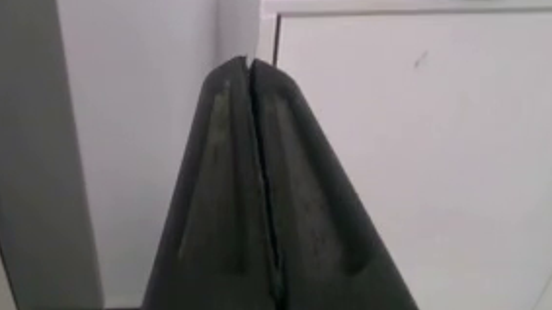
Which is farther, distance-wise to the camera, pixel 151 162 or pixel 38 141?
pixel 151 162

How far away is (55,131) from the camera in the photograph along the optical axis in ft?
2.145

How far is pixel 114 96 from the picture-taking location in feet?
2.590

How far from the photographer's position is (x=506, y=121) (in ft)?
1.549

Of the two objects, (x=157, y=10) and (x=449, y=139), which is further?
(x=157, y=10)

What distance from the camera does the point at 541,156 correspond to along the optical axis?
1.658 ft

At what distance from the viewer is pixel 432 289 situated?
618 millimetres

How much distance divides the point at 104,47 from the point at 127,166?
203 millimetres

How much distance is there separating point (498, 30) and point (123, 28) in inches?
17.66

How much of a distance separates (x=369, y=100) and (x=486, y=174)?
0.133 metres

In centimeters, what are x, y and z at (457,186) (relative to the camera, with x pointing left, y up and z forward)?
(-13.8, -2.3, 51.5)

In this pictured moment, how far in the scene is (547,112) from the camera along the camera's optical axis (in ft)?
1.550

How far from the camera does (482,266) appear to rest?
23.60 inches

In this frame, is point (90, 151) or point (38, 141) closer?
point (38, 141)

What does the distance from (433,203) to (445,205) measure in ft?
0.036

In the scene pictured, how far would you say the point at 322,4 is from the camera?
37.9 cm

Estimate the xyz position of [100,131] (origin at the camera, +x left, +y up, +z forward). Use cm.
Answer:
(23.5, 3.1, 82.4)

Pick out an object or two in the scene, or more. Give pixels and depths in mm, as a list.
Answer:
- cabinet doors (492, 197): 531 mm
